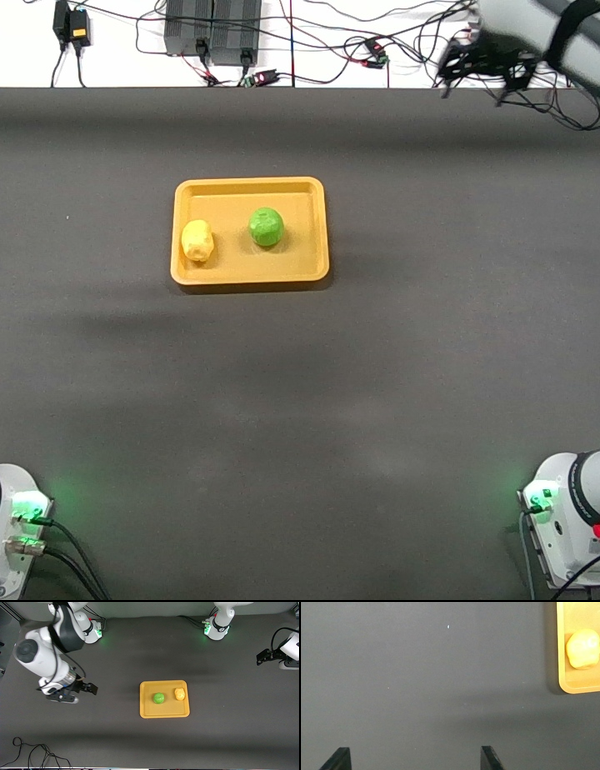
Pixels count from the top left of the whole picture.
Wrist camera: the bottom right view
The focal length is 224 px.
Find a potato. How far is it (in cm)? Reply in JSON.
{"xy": [583, 648], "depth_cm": 49.2}
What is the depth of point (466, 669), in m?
0.559
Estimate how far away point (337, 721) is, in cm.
60.5
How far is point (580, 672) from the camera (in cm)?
54.3
